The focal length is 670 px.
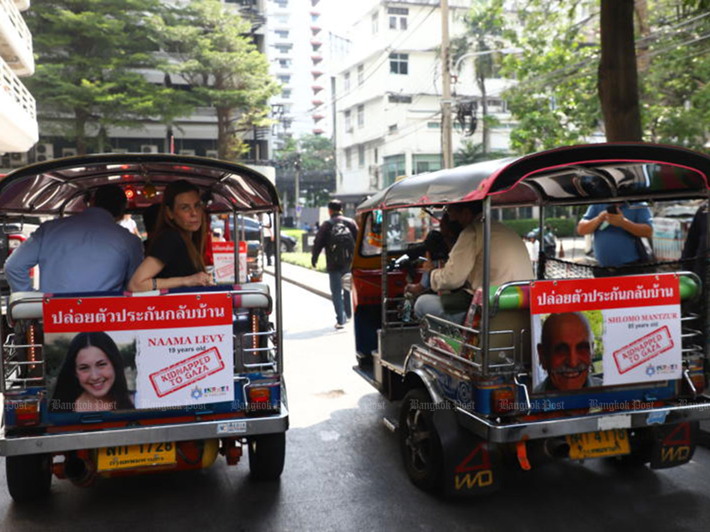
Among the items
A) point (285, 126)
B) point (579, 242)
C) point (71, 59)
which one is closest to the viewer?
point (71, 59)

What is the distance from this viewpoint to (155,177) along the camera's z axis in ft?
18.1

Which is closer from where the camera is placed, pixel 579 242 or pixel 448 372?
pixel 448 372

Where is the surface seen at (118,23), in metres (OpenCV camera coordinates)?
(-10.11, -10.35, 28.43)

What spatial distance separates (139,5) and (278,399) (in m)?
29.5

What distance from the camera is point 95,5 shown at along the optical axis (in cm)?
2823

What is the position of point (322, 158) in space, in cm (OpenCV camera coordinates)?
(-366, -1222, 7562)

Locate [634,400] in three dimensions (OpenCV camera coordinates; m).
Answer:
(1.72, 0.83, 4.11)

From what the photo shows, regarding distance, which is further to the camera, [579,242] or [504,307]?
[579,242]

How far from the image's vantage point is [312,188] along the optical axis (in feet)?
227

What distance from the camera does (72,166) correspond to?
12.7 ft

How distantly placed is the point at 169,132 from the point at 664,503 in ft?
120

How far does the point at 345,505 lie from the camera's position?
415 centimetres

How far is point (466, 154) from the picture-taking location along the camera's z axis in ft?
139

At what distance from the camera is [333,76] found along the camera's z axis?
57061mm

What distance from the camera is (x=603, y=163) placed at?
405 centimetres

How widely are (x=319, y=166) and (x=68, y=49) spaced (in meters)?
45.1

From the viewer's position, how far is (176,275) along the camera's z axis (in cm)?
433

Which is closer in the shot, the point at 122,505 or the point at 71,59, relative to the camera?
the point at 122,505

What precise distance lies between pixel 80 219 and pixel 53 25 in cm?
2814

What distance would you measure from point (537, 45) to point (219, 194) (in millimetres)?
18400

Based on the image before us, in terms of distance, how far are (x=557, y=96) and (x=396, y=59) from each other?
25.3 meters

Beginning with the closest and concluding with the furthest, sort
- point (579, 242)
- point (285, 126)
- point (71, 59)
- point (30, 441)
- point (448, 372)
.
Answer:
1. point (30, 441)
2. point (448, 372)
3. point (71, 59)
4. point (579, 242)
5. point (285, 126)
